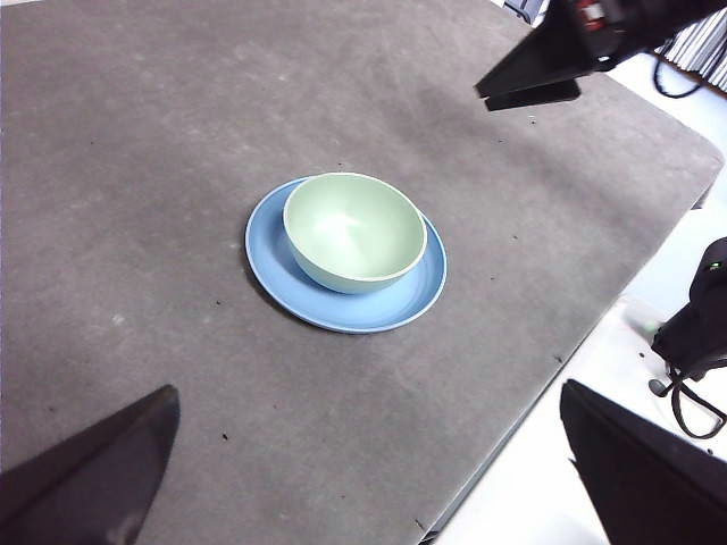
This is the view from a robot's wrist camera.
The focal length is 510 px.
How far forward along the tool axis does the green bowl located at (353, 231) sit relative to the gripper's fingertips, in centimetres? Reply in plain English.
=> Moving straight along its axis, the tool tip reaches the level of the green bowl located at (353, 231) after 41.2 centimetres.
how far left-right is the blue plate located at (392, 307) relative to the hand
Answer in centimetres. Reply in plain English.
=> The left-right offset of the blue plate located at (392, 307) with respect to the end effector is 1.8 centimetres right.
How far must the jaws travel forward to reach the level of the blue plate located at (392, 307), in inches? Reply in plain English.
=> Along the tool axis, the blue plate located at (392, 307) sits beyond the tool tip by 13.5 inches.
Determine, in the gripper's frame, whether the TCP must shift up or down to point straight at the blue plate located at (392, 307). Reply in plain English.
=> To aim directly at the blue plate located at (392, 307), the end effector must shift, in its own frame, down.
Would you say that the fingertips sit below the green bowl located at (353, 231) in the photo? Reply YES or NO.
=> YES.
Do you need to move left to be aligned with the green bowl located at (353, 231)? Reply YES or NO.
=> YES
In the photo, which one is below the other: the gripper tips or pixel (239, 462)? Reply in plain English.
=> Pixel (239, 462) appears below the gripper tips in the photo.
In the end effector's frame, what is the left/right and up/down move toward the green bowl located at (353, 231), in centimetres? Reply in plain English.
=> In the gripper's own frame, pointing the fingers straight at the green bowl located at (353, 231) calls for a shift of 2.0 centimetres left and 7.5 centimetres down.
